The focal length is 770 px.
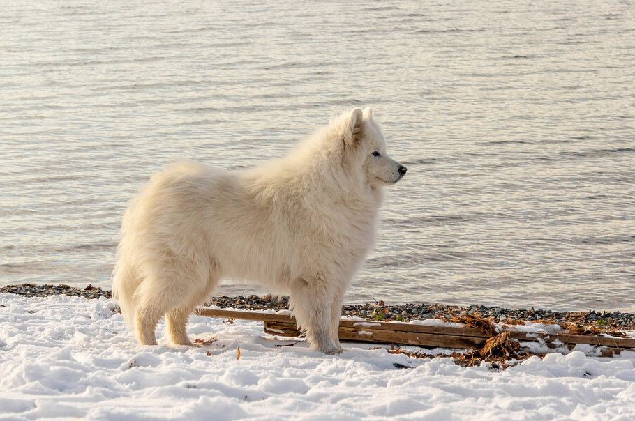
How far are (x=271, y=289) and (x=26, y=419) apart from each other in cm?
278

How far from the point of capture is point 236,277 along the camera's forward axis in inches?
259

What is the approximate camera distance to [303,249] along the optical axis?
647 centimetres

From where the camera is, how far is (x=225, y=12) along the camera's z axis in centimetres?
3338

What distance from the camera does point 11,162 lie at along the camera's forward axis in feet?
52.1

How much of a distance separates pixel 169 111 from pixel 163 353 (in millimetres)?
14308

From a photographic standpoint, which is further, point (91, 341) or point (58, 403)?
point (91, 341)

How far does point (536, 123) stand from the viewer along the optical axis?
18574mm

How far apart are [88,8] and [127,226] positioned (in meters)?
31.6

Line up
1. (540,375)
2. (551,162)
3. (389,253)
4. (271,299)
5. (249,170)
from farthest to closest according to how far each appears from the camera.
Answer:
(551,162), (389,253), (271,299), (249,170), (540,375)

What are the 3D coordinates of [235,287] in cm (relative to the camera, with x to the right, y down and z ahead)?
(-108, 101, 1016)

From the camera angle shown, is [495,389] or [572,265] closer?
[495,389]

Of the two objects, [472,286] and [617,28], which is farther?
[617,28]

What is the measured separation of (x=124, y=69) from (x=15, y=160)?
8786mm

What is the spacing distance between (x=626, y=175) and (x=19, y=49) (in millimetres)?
20878

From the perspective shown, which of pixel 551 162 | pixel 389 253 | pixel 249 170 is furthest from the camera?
pixel 551 162

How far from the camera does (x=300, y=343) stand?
682 centimetres

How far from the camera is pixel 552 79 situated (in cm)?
2237

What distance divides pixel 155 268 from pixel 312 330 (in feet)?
4.58

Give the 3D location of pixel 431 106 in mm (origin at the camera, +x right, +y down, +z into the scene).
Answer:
(2864, -2620, 19566)

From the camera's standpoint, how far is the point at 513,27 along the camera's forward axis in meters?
30.2

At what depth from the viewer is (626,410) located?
485cm

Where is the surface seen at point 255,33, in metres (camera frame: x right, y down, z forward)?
(-2.35, -6.66, 29.07)
